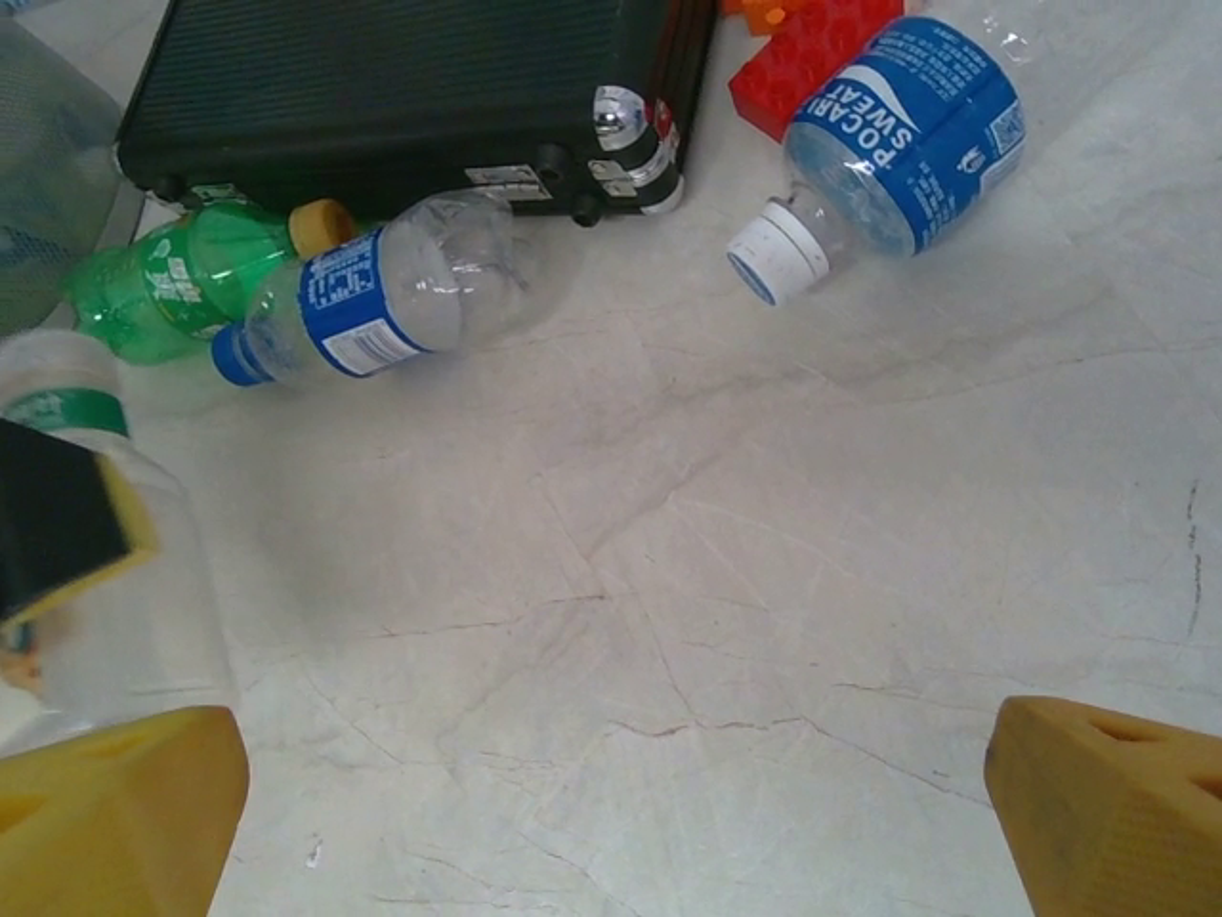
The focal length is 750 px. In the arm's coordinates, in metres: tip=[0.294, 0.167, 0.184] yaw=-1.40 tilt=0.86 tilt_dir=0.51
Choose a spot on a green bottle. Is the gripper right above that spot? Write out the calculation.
Green bottle: pixel (184, 289)
Where the gripper would land: (803, 730)
Error right in the picture ≈ -0.254 m
Error up in the picture ≈ 0.194 m
Picture right, in the arm's axes = (cos(yaw), sin(yaw)) = (cos(-1.40), sin(-1.40)) = (0.170, -0.985)
Picture up, in the arm's axes = (-sin(yaw), cos(yaw)) = (0.985, 0.170)
Move = error right × picture right + error up × picture up = -0.254 × (0.170, -0.985) + 0.194 × (0.985, 0.170) = (0.148, 0.283) m
New position = tip + move = (0.294, 0.167) + (0.148, 0.283) = (0.442, 0.450) m
Distance to move = √(0.148² + 0.283²) = 0.319 m
Lined up (within 0.02 m)? 0.319 ≥ 0.02, so no
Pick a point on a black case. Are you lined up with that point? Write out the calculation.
Black case: pixel (382, 85)
Where the gripper would land: (803, 730)
Error right in the picture ≈ -0.137 m
Error up in the picture ≈ 0.256 m
Picture right, in the arm's axes = (cos(yaw), sin(yaw)) = (cos(-1.40), sin(-1.40)) = (0.170, -0.985)
Picture up, in the arm's axes = (-sin(yaw), cos(yaw)) = (0.985, 0.170)
Move = error right × picture right + error up × picture up = -0.137 × (0.170, -0.985) + 0.256 × (0.985, 0.170) = (0.229, 0.178) m
New position = tip + move = (0.294, 0.167) + (0.229, 0.178) = (0.523, 0.345) m
Distance to move = √(0.229² + 0.178²) = 0.290 m
Lined up (within 0.02 m)? 0.290 ≥ 0.02, so no
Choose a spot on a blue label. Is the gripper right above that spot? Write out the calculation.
Blue label: pixel (350, 302)
Where the gripper would land: (803, 730)
Error right in the picture ≈ -0.153 m
Error up in the picture ≈ 0.161 m
Picture right, in the arm's axes = (cos(yaw), sin(yaw)) = (cos(-1.40), sin(-1.40)) = (0.170, -0.985)
Picture up, in the arm's axes = (-sin(yaw), cos(yaw)) = (0.985, 0.170)
Move = error right × picture right + error up × picture up = -0.153 × (0.170, -0.985) + 0.161 × (0.985, 0.170) = (0.133, 0.178) m
New position = tip + move = (0.294, 0.167) + (0.133, 0.178) = (0.427, 0.345) m
Distance to move = √(0.133² + 0.178²) = 0.222 m
Lined up (within 0.02 m)? 0.222 ≥ 0.02, so no
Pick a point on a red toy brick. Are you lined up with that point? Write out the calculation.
Red toy brick: pixel (812, 48)
Where the gripper would land: (803, 730)
Error right in the picture ≈ 0.032 m
Error up in the picture ≈ 0.248 m
Picture right, in the arm's axes = (cos(yaw), sin(yaw)) = (cos(-1.40), sin(-1.40)) = (0.170, -0.985)
Picture up, in the arm's axes = (-sin(yaw), cos(yaw)) = (0.985, 0.170)
Move = error right × picture right + error up × picture up = 0.032 × (0.170, -0.985) + 0.248 × (0.985, 0.170) = (0.250, 0.011) m
New position = tip + move = (0.294, 0.167) + (0.250, 0.011) = (0.544, 0.178) m
Distance to move = √(0.250² + 0.011²) = 0.250 m
Lined up (within 0.02 m)? 0.250 ≥ 0.02, so no
